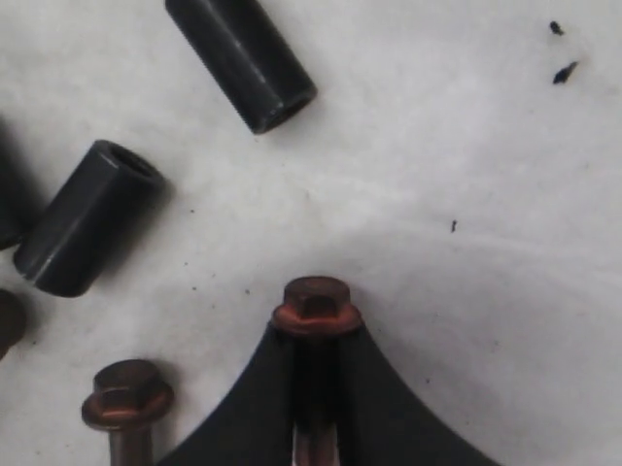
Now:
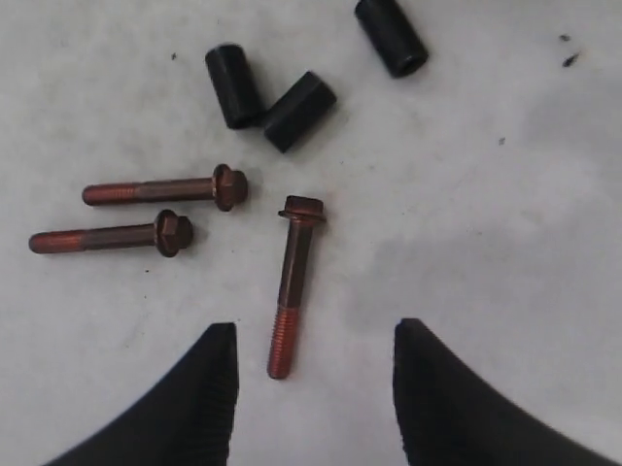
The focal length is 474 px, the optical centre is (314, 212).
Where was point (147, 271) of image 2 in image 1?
out of view
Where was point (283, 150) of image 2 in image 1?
[80, 288]
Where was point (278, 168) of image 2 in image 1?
[82, 307]
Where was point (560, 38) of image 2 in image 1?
[548, 28]
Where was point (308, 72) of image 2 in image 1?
[97, 145]
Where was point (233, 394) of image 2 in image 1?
on the gripper
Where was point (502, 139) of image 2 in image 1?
[454, 222]
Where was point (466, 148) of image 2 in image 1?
[398, 242]
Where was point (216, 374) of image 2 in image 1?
on the gripper
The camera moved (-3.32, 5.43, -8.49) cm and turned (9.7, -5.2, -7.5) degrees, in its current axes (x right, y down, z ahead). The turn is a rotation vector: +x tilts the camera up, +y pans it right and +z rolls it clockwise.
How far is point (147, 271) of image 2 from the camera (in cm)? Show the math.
In image 1: out of view, so can't triangulate
Depth ≈ 20.3 cm
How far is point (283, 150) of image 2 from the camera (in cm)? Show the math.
In image 1: (80, 288)
Lens distortion: small
Without the rotation = (80, 288) rotated by (-9.7, 5.2, 7.5) degrees = (111, 339)
Parallax in y = 339 - 150 = 189 px
Pixels from centre = 339 - 212 = 127 px
Depth = (focal length * move down - pixels from centre * move ahead) / parallax = (474 * 5.43 - 127 * (-8.49)) / 189 = (2573.82 - (-1078.23)) / 189 = 3652.05 / 189 = 19.3 cm
